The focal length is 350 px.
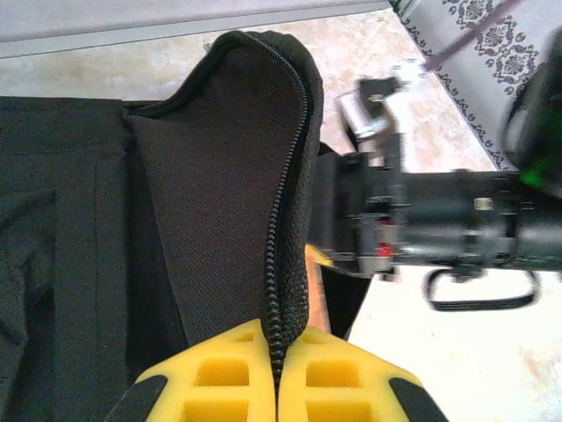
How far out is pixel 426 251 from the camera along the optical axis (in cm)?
18.8

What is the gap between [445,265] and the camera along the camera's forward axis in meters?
0.195

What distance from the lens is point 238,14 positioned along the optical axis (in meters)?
0.515

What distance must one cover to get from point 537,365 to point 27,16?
0.771 metres

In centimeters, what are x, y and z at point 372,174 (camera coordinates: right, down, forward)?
(5.1, -2.1, 18.1)

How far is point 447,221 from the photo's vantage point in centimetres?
18.3

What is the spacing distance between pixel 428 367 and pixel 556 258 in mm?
285

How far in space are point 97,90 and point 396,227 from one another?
379 mm

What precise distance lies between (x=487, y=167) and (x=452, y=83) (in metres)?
0.200

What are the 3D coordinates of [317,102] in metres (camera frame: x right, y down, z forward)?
(0.014, -0.037, 0.113)

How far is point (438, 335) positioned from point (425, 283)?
0.212 feet

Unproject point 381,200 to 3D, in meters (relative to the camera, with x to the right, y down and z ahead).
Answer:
(0.054, -0.007, 0.174)

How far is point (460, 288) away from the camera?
464 millimetres

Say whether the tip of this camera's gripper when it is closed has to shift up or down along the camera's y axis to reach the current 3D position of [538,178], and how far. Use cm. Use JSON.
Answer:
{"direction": "up", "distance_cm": 5.0}

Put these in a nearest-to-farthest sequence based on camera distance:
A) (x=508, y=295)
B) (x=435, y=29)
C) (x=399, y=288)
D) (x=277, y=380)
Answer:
(x=277, y=380) → (x=399, y=288) → (x=508, y=295) → (x=435, y=29)

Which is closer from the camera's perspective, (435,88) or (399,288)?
(399,288)

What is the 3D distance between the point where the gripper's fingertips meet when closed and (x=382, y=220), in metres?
0.106

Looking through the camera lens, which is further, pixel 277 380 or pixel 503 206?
pixel 503 206

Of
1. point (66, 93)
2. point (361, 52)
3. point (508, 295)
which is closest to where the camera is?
point (66, 93)

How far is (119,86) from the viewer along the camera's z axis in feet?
1.336

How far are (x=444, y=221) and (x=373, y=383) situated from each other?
0.143 meters

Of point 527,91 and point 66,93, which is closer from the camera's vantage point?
point 527,91

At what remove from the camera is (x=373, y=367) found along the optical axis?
6.7 centimetres

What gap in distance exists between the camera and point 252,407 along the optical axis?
0.056m

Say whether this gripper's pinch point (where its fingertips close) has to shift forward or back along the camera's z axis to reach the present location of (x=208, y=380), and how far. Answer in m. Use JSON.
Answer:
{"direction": "back", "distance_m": 0.021}

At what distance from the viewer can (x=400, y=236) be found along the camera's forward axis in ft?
0.578

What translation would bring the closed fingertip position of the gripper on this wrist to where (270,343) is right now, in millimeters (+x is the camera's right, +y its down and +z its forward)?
(-2, -6, -17)
